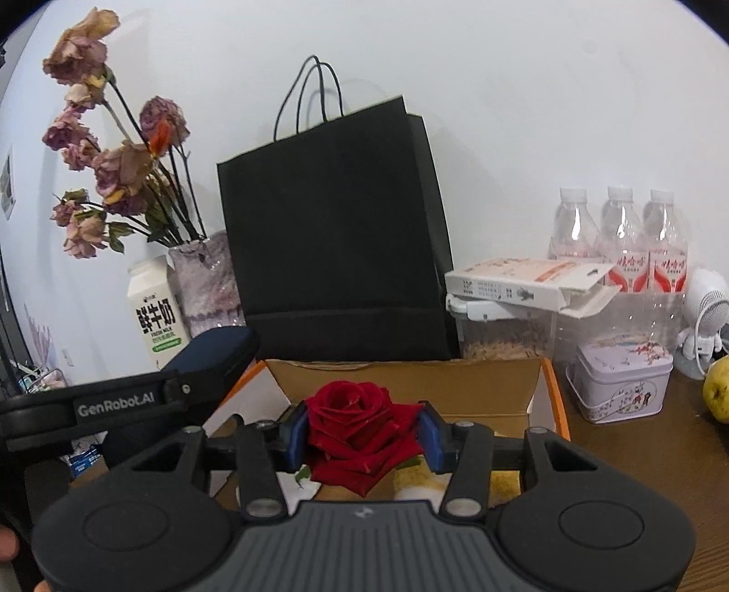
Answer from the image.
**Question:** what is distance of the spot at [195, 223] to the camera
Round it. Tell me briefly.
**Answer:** The spot at [195, 223] appears at a camera distance of 42 centimetres.

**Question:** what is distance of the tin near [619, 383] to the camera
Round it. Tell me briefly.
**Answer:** The tin near [619, 383] appears at a camera distance of 25 centimetres.

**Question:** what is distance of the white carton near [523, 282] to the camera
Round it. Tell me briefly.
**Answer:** The white carton near [523, 282] appears at a camera distance of 26 centimetres.

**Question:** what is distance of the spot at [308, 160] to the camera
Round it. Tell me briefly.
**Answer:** The spot at [308, 160] appears at a camera distance of 31 centimetres.

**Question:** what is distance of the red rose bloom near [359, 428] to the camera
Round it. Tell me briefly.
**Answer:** The red rose bloom near [359, 428] appears at a camera distance of 11 centimetres.

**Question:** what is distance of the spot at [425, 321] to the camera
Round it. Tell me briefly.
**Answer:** The spot at [425, 321] appears at a camera distance of 33 centimetres.

